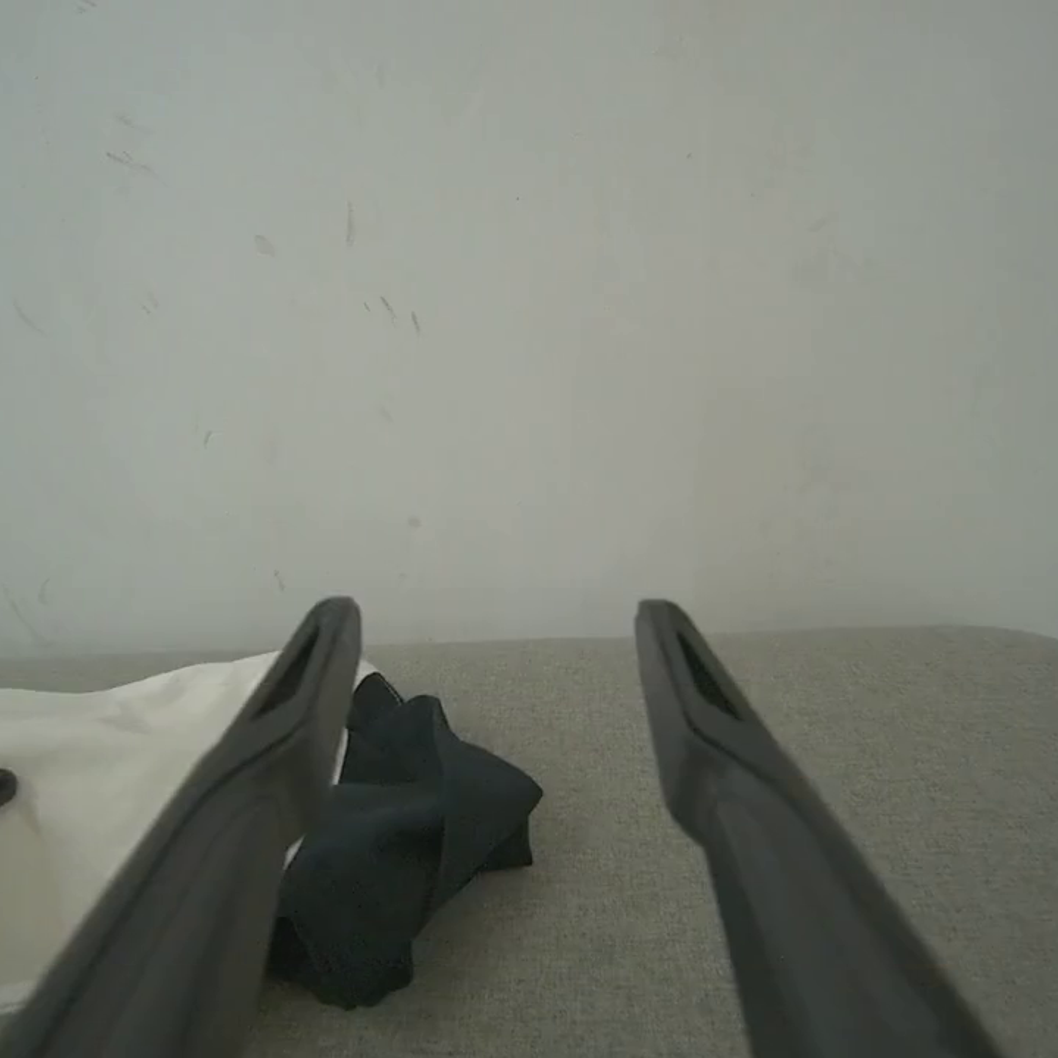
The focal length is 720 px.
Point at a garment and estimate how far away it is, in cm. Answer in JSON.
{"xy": [429, 805], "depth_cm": 26.0}
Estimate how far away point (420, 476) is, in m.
0.554
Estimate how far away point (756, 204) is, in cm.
44.4
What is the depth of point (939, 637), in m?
0.448
